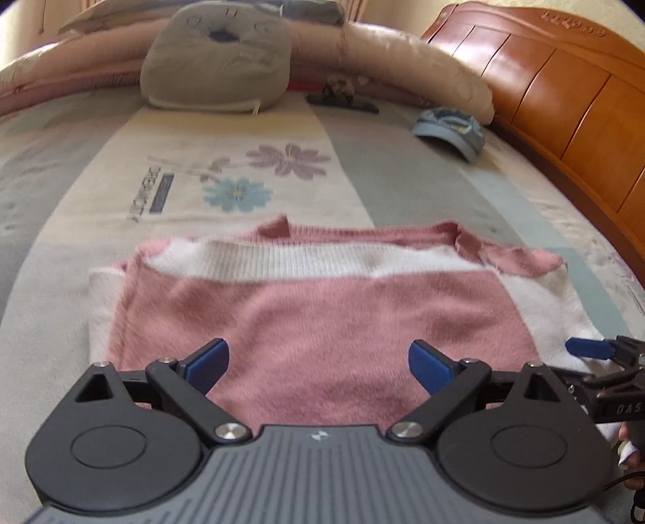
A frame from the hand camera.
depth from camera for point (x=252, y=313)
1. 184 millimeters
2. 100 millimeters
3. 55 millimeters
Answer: 1.
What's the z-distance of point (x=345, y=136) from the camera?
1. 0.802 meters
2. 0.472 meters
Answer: 2.
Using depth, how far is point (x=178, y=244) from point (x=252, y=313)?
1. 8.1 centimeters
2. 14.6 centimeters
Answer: 1.
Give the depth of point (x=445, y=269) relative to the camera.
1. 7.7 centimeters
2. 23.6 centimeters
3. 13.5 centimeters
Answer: 2.
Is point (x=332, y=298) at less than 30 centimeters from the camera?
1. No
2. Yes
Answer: 2.
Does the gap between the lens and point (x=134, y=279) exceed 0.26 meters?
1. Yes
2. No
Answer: 2.
